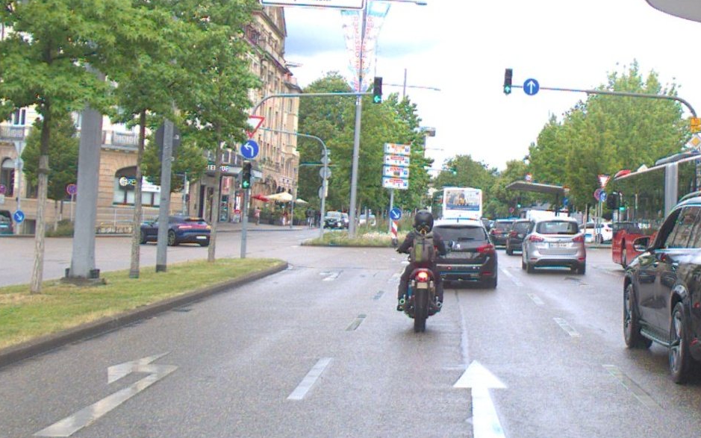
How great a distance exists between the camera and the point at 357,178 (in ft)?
206

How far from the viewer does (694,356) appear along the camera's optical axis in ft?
35.9

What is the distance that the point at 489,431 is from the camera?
29.5 ft

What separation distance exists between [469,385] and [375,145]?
177ft

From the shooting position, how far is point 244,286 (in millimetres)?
25611

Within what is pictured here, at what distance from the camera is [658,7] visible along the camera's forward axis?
1413 inches

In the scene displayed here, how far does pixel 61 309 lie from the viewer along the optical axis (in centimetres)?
1802

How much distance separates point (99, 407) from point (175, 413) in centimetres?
69

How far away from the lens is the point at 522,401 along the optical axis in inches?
407

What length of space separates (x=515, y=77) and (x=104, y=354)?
29675mm

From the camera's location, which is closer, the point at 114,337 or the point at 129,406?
the point at 129,406

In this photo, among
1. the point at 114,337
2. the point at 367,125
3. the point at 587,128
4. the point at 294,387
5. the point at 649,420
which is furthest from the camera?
the point at 587,128

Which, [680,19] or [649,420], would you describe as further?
[680,19]

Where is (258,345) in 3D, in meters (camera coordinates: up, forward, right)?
(-1.44, 14.59, -1.09)

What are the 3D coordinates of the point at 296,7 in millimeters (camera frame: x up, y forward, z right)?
(3632, 21837, -952)

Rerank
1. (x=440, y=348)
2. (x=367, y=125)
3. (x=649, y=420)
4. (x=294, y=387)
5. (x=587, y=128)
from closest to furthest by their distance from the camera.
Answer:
(x=649, y=420) → (x=294, y=387) → (x=440, y=348) → (x=367, y=125) → (x=587, y=128)

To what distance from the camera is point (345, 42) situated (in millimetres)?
62174

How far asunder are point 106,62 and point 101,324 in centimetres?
607

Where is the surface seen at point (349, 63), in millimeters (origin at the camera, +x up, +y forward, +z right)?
(7546, 61823, -2)

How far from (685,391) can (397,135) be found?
66257mm

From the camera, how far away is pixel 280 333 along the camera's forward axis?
15.9 m

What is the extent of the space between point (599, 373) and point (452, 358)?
1.75 metres

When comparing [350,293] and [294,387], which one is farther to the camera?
[350,293]
